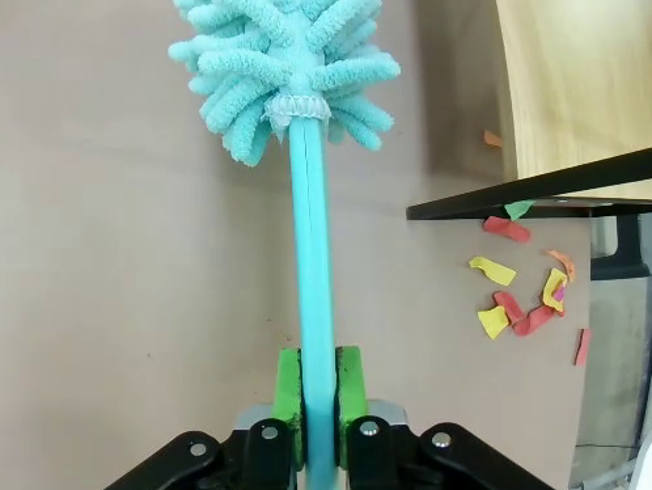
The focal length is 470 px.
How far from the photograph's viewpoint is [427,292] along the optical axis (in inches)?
15.68

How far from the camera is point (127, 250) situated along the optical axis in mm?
353

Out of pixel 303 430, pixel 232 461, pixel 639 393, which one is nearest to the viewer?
pixel 232 461

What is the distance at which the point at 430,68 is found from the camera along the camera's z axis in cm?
39.8

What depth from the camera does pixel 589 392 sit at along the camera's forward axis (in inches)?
52.90

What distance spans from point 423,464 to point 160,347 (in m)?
0.304

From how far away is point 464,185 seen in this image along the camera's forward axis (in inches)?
15.93

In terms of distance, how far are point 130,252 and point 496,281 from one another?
31.7 centimetres

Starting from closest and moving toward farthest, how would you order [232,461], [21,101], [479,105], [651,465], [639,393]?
[232,461] < [21,101] < [479,105] < [651,465] < [639,393]

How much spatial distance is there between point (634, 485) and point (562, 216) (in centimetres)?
38.6

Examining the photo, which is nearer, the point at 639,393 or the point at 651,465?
the point at 651,465

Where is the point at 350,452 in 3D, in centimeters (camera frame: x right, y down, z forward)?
(0.6, 4.6, 9.9)

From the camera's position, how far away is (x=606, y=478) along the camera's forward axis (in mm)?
1361

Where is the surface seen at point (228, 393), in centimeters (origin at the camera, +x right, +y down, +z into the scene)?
(-7.9, 12.3, 36.9)

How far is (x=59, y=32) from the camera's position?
0.338 m

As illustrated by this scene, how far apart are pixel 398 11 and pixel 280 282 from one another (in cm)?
26.6

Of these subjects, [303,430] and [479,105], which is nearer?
[303,430]

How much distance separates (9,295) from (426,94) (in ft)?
1.317

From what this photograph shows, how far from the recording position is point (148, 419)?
1.169ft

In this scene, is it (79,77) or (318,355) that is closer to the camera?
(318,355)

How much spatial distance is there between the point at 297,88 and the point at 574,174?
5.18 inches

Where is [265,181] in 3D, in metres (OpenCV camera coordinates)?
(-0.048, -0.051, 0.373)

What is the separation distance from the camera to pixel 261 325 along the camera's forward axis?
37.3 centimetres
